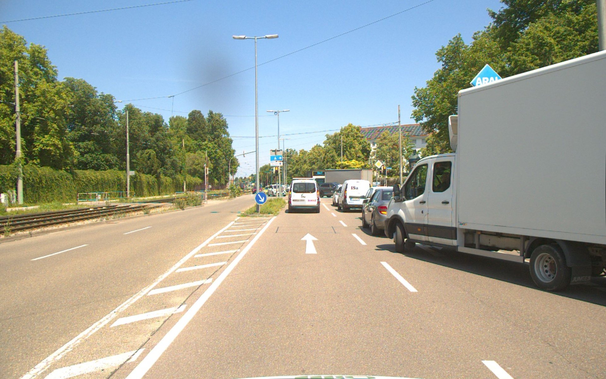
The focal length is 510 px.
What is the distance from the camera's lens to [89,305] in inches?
257

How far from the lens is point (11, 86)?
44038 millimetres

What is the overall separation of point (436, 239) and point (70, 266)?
7.37 metres

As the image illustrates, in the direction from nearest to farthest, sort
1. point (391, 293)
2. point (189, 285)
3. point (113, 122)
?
point (391, 293)
point (189, 285)
point (113, 122)

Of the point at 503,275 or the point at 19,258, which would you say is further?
the point at 19,258

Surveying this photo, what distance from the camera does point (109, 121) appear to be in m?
65.0

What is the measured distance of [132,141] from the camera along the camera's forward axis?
65.7 metres

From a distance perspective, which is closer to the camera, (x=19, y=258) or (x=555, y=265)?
(x=555, y=265)

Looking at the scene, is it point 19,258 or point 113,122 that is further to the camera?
point 113,122

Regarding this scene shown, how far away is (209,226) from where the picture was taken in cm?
1916

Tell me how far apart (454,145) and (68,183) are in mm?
44732

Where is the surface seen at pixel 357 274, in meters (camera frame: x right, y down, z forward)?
(0.85, 1.45, 8.78)

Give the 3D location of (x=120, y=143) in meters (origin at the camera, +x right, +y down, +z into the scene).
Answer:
(-24.50, -5.34, 66.42)

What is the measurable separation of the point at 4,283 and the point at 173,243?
18.3 feet

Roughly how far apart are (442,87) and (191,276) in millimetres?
57944

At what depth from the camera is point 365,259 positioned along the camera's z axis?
10.8 m

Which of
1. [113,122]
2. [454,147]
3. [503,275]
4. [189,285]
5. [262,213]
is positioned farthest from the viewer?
[113,122]

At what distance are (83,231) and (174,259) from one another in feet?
31.5

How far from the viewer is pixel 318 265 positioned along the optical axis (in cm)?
981

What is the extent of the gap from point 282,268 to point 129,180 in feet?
197

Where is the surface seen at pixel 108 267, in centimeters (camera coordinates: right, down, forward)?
(-369, 144, 945)

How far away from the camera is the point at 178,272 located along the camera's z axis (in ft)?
29.4

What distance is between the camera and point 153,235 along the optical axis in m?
16.0
